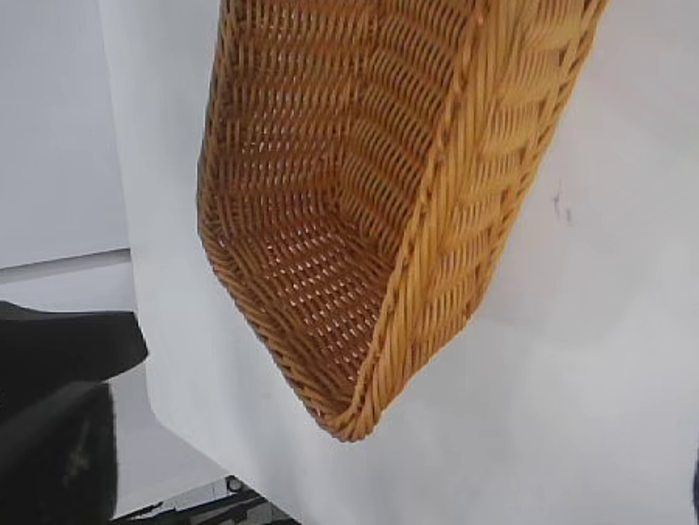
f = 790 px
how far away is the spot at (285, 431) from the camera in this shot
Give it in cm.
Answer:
62.5
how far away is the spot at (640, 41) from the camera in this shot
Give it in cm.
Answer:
30.0
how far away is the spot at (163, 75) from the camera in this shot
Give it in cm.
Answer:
70.3
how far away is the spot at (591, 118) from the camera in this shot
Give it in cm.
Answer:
32.5
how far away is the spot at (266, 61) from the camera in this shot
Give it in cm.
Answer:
40.4
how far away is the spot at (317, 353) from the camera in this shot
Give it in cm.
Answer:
39.4
